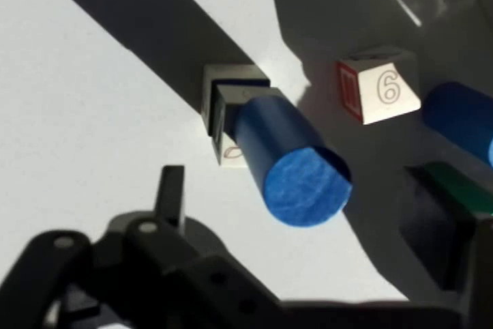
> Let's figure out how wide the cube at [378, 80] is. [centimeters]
~3.8cm
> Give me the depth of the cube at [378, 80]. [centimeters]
~24.5cm
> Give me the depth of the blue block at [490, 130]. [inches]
~9.2in
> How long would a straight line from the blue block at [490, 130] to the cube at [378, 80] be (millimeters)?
~55mm
